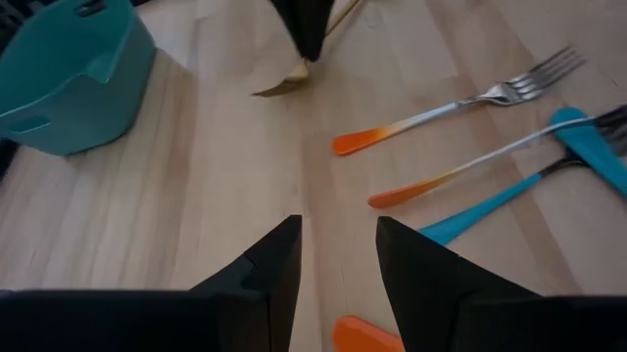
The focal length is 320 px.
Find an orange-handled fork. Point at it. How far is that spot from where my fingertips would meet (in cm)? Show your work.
Where the fingertips would meet: at (344, 234), depth ≈ 11.0 cm
Orange-handled fork: at (512, 92), depth ≈ 22.5 cm
Forward = object depth - fingertip depth = 22.5 - 11.0 = 11.5 cm
Right of the fingertips ≈ 13.1 cm
Down from the fingertips ≈ -8.2 cm
Distance = √(forward² + right² + down²) = √(11.5² + 13.1² + (-8.2)²) = 19.3 cm
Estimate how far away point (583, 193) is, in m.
0.181
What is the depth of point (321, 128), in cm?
26.6
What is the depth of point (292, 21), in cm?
26.7
